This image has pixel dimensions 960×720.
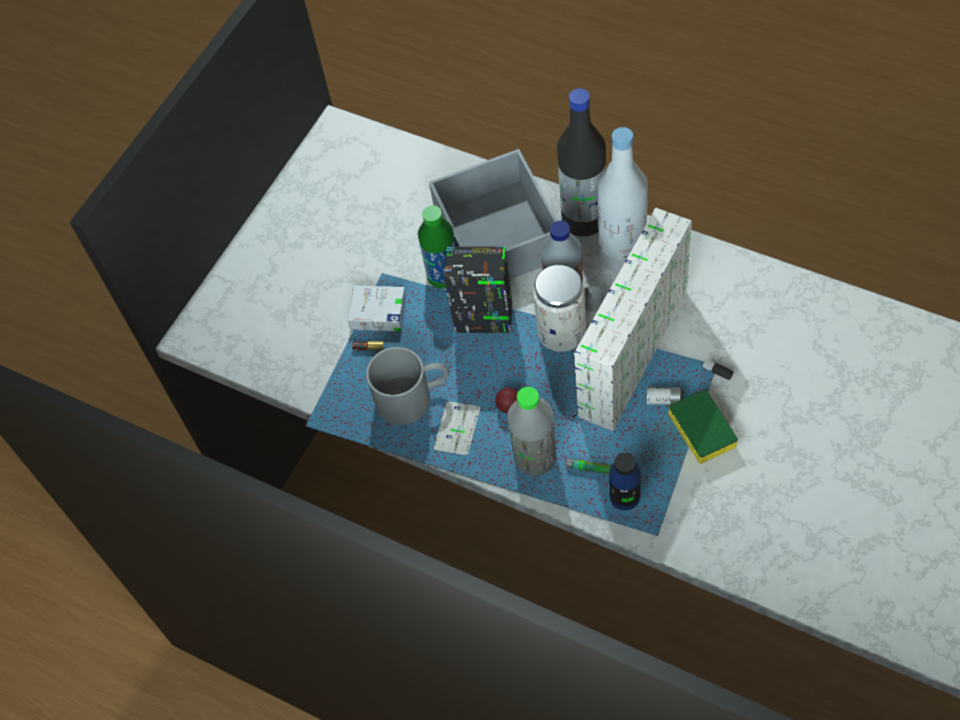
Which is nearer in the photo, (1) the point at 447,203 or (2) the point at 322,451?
(1) the point at 447,203

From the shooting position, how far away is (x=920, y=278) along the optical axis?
3047mm

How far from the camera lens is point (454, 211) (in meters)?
2.347

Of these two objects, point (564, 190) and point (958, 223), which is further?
point (958, 223)

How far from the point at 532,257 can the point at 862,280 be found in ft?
3.652

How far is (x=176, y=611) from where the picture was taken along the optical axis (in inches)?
96.58

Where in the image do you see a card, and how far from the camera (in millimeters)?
(457,428), 2130 millimeters

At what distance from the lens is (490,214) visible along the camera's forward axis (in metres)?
2.337

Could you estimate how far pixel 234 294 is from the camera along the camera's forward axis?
90.63 inches

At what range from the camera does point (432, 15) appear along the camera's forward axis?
359.0 centimetres

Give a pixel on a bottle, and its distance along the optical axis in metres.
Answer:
(580, 167), 2.145 metres

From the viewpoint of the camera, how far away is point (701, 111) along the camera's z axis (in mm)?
3345

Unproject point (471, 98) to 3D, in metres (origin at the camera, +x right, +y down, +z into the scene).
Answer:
(-0.021, -0.646, 3.432)

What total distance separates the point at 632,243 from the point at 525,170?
23.6 cm

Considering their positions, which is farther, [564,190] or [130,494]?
[564,190]

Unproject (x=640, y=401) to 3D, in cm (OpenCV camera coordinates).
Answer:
(24.6, 6.4, 212.7)

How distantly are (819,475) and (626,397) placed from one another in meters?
0.306

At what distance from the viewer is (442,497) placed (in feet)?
9.434

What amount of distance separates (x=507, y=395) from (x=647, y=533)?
297mm
